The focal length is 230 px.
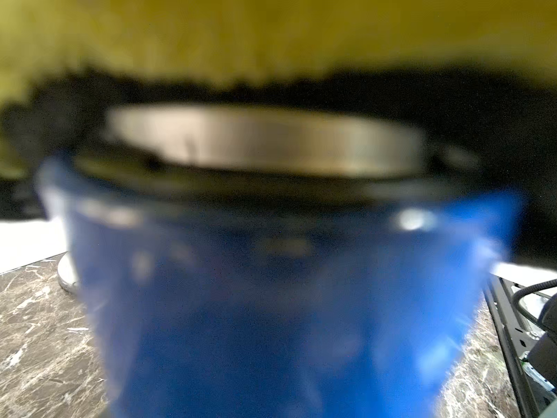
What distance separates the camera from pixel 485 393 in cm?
34.3

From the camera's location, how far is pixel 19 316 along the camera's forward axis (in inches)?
11.81

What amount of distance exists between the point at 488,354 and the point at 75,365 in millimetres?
604

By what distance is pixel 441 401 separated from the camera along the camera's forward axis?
32.0 cm

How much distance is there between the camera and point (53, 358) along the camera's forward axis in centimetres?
26.4

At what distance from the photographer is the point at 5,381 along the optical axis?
0.772ft

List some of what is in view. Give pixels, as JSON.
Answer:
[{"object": "thermos", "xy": [275, 307]}]

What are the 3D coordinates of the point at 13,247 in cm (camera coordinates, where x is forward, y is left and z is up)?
(38.5, 47.4, -6.4)

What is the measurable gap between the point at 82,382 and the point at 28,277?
231 mm

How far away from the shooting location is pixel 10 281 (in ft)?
1.130

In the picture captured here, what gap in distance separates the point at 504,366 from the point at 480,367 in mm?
46

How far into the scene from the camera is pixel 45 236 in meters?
0.421

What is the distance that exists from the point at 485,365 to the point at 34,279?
0.730 metres

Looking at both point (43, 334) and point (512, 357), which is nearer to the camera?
point (43, 334)

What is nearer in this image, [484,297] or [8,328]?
[8,328]

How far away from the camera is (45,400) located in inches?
9.03

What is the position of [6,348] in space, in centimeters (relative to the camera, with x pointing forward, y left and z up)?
(26.3, 33.2, -15.9)

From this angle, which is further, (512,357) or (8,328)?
(512,357)
